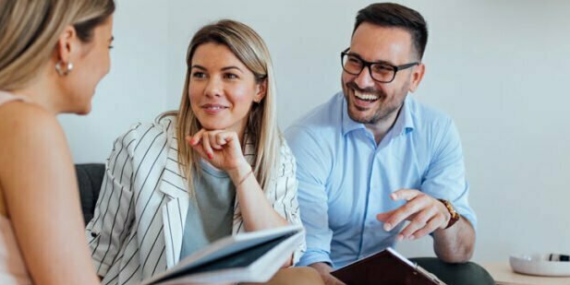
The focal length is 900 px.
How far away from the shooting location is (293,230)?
1437 mm

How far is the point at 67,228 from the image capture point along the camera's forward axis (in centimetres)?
125

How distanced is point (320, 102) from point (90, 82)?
6.76ft

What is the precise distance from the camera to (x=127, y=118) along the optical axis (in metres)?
3.19

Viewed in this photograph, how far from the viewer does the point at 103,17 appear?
142 cm

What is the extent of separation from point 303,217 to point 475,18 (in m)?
1.23

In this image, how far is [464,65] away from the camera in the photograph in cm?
328

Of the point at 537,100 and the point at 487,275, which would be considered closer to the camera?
the point at 487,275

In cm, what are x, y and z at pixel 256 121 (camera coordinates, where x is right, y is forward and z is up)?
(-7, 224, 5)

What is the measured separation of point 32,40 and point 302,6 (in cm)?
218

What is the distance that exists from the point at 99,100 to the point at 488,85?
139 centimetres

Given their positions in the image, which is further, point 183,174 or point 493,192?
point 493,192

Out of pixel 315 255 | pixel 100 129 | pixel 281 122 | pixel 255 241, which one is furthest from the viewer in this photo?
pixel 281 122

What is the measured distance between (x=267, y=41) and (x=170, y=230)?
1.62 metres

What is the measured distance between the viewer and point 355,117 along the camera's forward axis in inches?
101

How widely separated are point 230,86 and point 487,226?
1.51 metres

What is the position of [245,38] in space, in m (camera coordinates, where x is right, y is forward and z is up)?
(-0.10, 2.17, 0.25)

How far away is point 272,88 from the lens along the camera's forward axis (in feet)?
7.22

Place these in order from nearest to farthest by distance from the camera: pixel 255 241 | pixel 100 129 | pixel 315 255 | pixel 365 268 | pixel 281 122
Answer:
pixel 255 241 → pixel 365 268 → pixel 315 255 → pixel 100 129 → pixel 281 122

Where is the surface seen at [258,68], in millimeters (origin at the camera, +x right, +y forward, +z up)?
(-65, 2192, 180)

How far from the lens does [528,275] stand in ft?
8.95

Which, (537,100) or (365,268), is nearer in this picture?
(365,268)

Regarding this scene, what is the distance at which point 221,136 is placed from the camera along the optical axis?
200 centimetres
